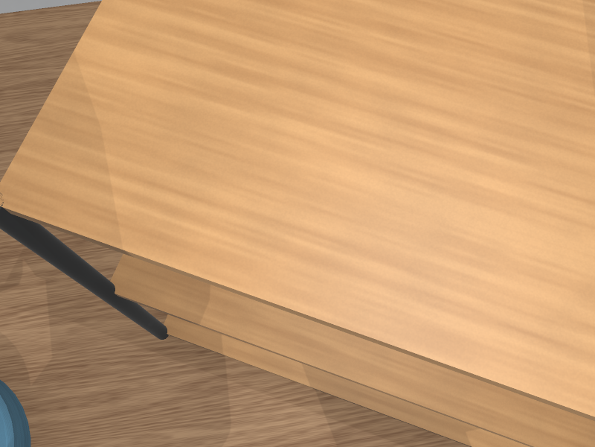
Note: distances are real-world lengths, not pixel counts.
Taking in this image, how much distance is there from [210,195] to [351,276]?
2.28 inches

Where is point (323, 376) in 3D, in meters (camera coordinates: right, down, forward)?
(0.020, 0.114, 0.465)

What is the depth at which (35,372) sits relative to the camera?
0.478m

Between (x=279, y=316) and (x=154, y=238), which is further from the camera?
(x=279, y=316)

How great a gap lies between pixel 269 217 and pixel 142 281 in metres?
0.158

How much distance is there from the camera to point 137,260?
0.357 m

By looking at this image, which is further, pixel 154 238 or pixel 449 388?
pixel 449 388

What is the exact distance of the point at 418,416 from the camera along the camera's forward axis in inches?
17.90

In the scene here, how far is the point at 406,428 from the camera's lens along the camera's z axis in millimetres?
458

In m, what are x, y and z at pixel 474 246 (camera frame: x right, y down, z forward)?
(0.061, 0.008, 0.215)

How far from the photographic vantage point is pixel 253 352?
47.3 cm

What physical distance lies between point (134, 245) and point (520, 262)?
13.3cm

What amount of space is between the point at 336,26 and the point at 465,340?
0.130 meters

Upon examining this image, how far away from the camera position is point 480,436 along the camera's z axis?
17.68 inches

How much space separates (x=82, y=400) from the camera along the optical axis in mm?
470

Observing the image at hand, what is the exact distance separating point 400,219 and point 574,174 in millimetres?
65

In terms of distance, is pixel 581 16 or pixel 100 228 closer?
pixel 100 228

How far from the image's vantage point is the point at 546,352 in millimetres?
202

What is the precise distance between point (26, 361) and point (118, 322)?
0.075 metres

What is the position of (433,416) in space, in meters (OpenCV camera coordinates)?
(0.100, 0.140, 0.454)

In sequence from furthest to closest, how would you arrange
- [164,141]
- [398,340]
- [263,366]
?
[263,366] > [164,141] > [398,340]

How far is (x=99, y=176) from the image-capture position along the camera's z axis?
22.7 centimetres

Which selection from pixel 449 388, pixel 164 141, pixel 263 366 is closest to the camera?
pixel 164 141
